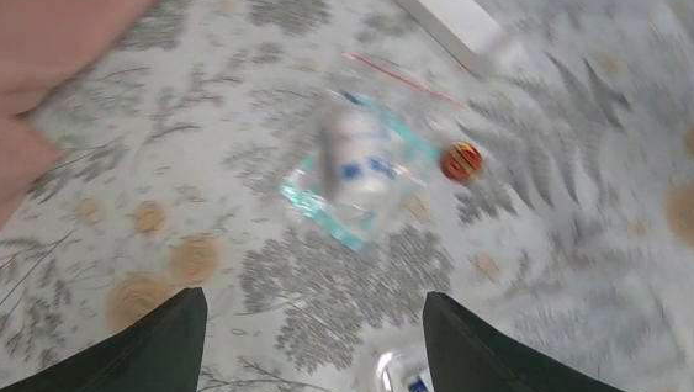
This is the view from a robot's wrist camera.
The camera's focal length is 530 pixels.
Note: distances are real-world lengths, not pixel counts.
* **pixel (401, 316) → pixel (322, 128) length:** 13.1 centimeters
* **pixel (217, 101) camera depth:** 35.0 centimeters
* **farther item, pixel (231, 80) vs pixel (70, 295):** Pixel (231, 80)
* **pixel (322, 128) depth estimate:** 35.2 centimeters
